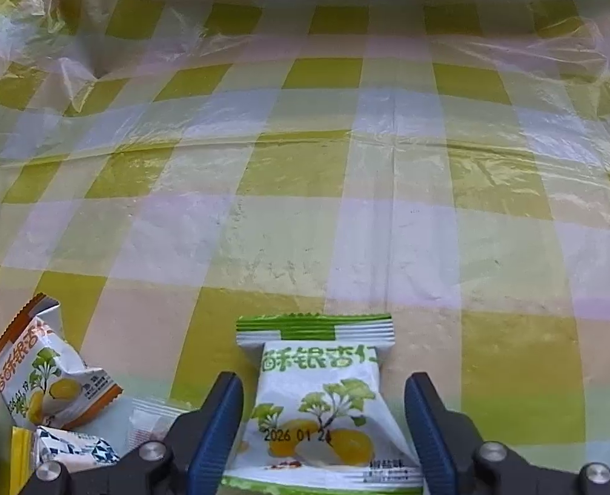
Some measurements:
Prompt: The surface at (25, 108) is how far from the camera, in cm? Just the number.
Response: 29.0

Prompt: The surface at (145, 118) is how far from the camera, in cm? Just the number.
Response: 26.3

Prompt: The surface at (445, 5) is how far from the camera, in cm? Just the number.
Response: 29.4

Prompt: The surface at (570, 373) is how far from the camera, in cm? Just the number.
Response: 11.7

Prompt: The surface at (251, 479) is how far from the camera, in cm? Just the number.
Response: 8.7

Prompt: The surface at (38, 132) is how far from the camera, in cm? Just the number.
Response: 28.4

